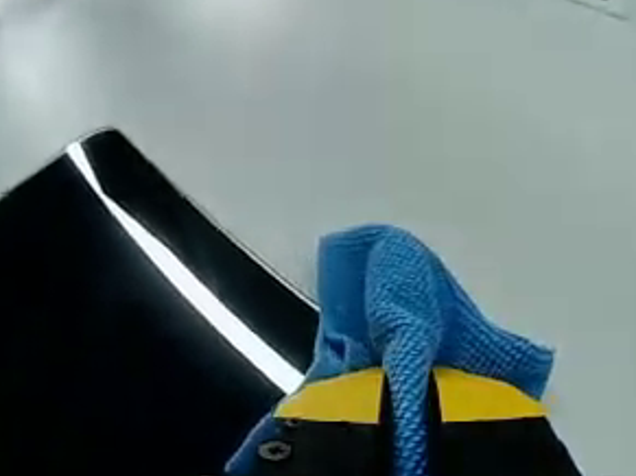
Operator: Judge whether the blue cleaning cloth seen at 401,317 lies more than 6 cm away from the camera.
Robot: Yes
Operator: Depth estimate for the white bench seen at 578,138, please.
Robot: The white bench seen at 578,138 sits 19.8 cm from the camera.
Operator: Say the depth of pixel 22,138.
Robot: The photo places pixel 22,138 at a depth of 23.9 cm.
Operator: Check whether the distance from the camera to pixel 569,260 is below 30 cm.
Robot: Yes
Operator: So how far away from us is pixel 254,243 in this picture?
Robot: The distance from the camera to pixel 254,243 is 17.6 cm.
